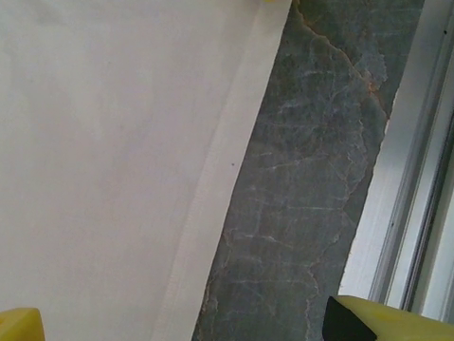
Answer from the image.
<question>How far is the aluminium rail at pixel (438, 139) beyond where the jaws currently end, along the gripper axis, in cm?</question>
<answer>13.9cm.</answer>
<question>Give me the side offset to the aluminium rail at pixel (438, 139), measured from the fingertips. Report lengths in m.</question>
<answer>0.151m right.</answer>
